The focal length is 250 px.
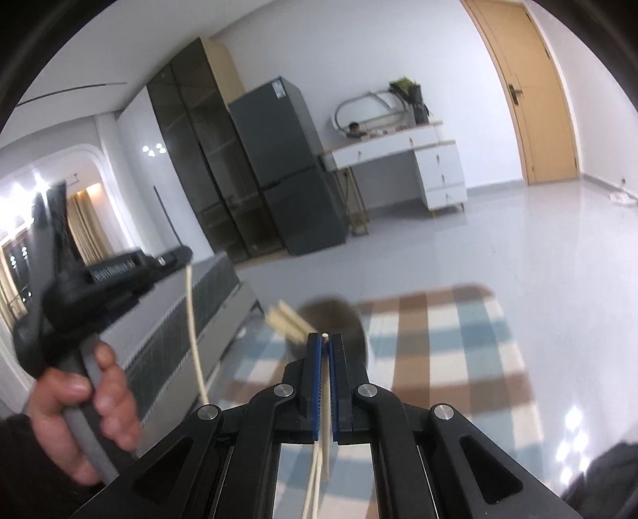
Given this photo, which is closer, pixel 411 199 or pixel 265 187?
pixel 265 187

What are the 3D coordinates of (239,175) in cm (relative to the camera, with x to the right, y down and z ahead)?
(-70.7, -84.0, 181.0)

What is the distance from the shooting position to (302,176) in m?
1.658

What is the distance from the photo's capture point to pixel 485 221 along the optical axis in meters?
1.425

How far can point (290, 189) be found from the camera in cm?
172.4

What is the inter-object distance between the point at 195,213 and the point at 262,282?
3.449 ft

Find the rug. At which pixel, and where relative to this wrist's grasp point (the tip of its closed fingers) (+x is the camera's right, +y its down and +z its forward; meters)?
(447, 339), offset (0.217, 0.076, 0.264)

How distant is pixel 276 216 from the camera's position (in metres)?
1.858

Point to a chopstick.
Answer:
(326, 407)

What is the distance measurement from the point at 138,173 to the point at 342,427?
3.013 m

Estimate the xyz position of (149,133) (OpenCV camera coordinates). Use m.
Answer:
(-1.776, -1.446, 1.683)

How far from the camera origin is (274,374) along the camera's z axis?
474 mm

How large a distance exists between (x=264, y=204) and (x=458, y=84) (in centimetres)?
204.4

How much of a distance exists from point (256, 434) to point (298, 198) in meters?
1.820

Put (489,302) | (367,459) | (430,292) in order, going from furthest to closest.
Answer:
1. (430,292)
2. (489,302)
3. (367,459)

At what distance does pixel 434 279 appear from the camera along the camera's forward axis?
1123 millimetres

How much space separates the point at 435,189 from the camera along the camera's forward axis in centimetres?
158.9

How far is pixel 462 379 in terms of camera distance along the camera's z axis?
1.026ft

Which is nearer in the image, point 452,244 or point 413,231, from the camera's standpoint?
point 452,244
